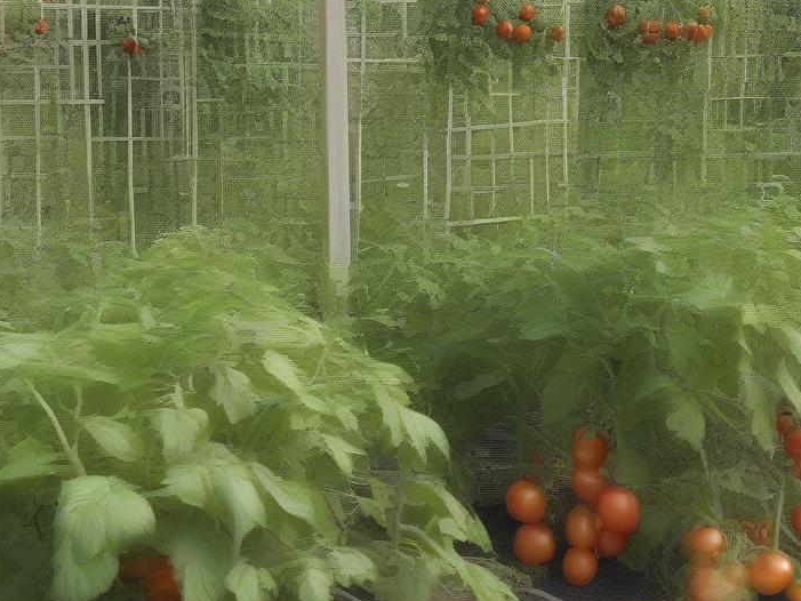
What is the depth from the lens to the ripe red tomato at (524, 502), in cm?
302.0
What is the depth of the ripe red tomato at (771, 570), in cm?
275.6
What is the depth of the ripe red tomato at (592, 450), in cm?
291.0
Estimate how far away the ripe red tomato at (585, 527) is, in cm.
293.8
